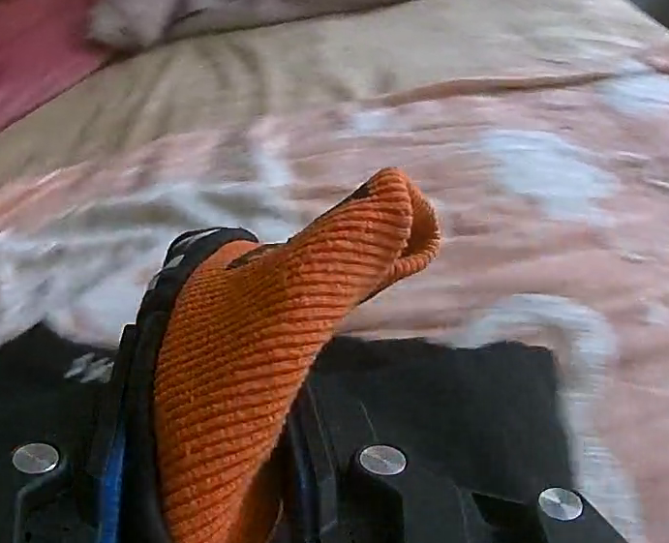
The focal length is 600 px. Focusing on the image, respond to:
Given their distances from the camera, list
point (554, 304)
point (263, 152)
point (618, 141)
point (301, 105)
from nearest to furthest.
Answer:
point (554, 304), point (618, 141), point (263, 152), point (301, 105)

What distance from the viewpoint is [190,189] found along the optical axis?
1.632 ft

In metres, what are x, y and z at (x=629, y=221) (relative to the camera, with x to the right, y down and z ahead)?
(0.211, -0.029, 0.384)

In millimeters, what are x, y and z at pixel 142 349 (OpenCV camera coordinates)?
(-33, 14, 101)

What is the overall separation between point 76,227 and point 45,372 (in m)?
0.190

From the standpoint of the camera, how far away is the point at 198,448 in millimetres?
84

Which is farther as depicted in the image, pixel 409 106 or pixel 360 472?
pixel 409 106

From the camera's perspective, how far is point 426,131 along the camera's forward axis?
530 mm

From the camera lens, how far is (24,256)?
47.1 centimetres

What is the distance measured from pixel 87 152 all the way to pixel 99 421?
24.68 inches

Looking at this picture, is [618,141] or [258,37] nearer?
[618,141]

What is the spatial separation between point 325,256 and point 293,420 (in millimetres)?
29

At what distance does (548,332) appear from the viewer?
329 millimetres

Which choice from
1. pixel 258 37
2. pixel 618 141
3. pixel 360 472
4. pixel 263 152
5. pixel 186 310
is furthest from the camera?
pixel 258 37

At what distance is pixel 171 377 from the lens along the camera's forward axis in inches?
3.66

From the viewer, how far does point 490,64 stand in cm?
61.5

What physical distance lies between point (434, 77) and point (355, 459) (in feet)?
1.939

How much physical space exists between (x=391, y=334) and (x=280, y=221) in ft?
0.478

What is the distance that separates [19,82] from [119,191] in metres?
0.432

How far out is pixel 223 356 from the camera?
9.3 cm

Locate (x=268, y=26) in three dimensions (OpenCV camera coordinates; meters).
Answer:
(-0.090, -0.366, 0.836)

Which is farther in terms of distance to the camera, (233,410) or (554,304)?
(554,304)

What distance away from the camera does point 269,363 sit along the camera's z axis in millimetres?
92
